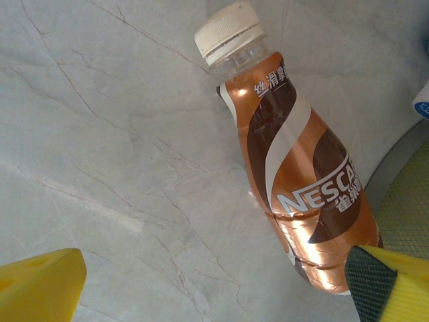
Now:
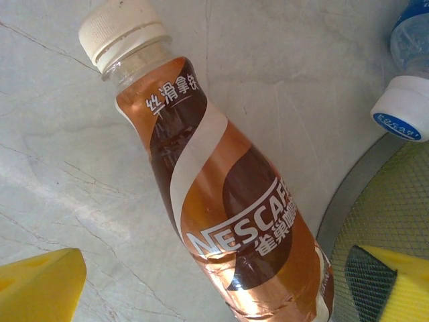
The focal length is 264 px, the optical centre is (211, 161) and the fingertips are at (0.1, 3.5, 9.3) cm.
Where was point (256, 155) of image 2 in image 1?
[331, 134]
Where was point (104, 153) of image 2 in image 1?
[191, 133]
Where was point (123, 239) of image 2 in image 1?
[197, 210]
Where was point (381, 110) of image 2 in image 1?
[424, 99]
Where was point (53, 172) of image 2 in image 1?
[149, 148]
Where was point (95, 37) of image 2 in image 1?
[217, 34]
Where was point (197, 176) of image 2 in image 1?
[293, 145]
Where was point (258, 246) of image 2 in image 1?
[338, 204]
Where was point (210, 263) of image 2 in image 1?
[295, 219]
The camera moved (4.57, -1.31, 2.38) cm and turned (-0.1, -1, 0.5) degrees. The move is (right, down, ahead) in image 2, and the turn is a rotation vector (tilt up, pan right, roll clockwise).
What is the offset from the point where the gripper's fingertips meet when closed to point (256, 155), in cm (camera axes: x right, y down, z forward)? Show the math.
Match in image 1: (331, 134)
Lens distortion: small
With the camera's turn undone = (331, 134) rotated by (0.1, 1, -0.5) degrees = (336, 132)
Shift in x = 336 - 256 = 80 px
Pixels from centre = 336 - 211 = 125 px
Depth = (focal length × move right - pixels from centre × move ahead) / shift = (264 × 4.57 - 125 × 2.38) / 80 = (1206.48 - 297.5) / 80 = 908.98 / 80 = 11.4 cm
Right of the camera = (x - centre x) × depth / focal length = (256 - 211) × 11.4 / 264 = 1.9 cm
Down from the camera = (y - centre y) × depth / focal length = (155 - 161) × 11.4 / 264 = -0.3 cm
Offset = (right, down, depth) - fingertips = (1.9, -0.3, 11.4) - (0.1, 3.5, 9.3) = (1.8, -3.8, 2.1) cm
Between the fingers? no
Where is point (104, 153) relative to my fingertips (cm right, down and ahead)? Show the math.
Match in image 1: (191, 133)
Lens distortion: small
With the camera's turn undone = (191, 133) rotated by (0.1, 1, -0.5) degrees = (195, 133)
Shift in x = 195 - 104 = 91 px
Pixels from centre = 195 - 211 = -16 px
Depth = (focal length × move right - pixels from centre × move ahead) / shift = (264 × 4.57 - (-16) × 2.38) / 91 = (1206.48 - (-38.08)) / 91 = 1244.56 / 91 = 13.7 cm
Right of the camera = (x - centre x) × depth / focal length = (104 - 211) × 13.7 / 264 = -5.6 cm
Down from the camera = (y - centre y) × depth / focal length = (153 - 161) × 13.7 / 264 = -0.4 cm
Offset = (right, down, depth) - fingertips = (-5.6, -0.4, 13.7) - (0.1, 3.5, 9.3) = (-5.7, -3.9, 4.4) cm
Between the fingers? no
